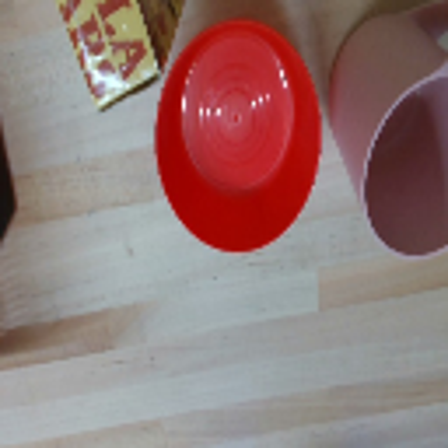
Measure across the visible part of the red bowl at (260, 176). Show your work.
Actual span ≈ 12.0 cm
Opposite edges: (155, 136), (320, 136)
Span in pixels = 320 - 155 = 165 px
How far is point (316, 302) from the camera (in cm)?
40.0
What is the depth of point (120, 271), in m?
0.38
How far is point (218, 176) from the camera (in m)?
0.35
